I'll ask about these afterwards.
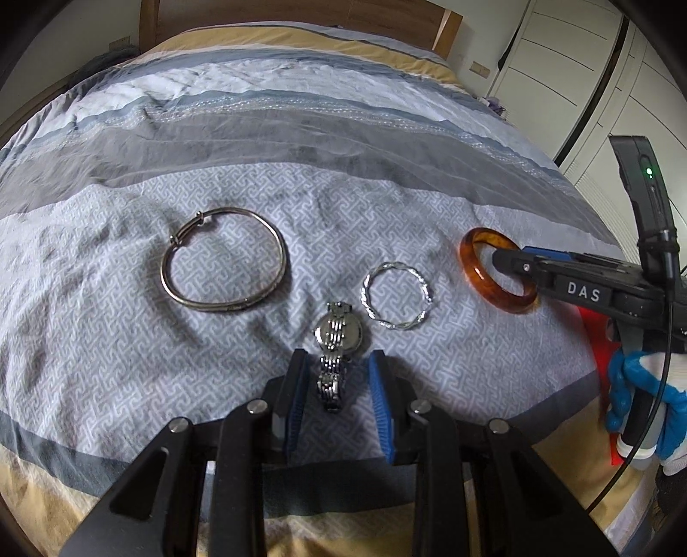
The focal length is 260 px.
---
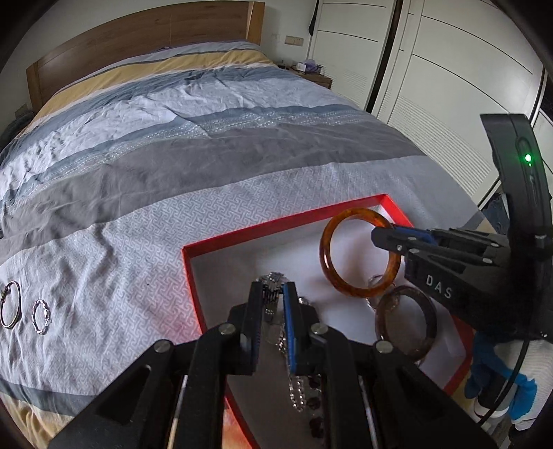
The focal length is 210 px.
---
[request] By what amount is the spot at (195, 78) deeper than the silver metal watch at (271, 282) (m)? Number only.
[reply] 0.470
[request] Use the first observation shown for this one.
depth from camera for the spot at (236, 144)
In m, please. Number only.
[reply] 0.184
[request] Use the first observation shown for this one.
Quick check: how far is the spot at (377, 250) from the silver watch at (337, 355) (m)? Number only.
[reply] 0.069
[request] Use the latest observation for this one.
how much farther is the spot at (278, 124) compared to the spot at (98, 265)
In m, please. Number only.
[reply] 0.199
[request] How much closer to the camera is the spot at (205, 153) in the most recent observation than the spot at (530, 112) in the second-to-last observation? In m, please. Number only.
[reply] 0.780
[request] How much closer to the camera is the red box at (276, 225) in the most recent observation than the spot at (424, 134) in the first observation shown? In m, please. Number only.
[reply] 0.128
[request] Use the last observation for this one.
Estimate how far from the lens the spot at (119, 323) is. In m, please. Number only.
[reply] 0.130
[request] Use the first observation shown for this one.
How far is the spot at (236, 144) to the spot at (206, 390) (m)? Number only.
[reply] 0.189
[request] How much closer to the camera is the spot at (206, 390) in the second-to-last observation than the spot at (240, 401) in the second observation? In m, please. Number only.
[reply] 0.023
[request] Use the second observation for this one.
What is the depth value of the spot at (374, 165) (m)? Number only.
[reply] 0.302
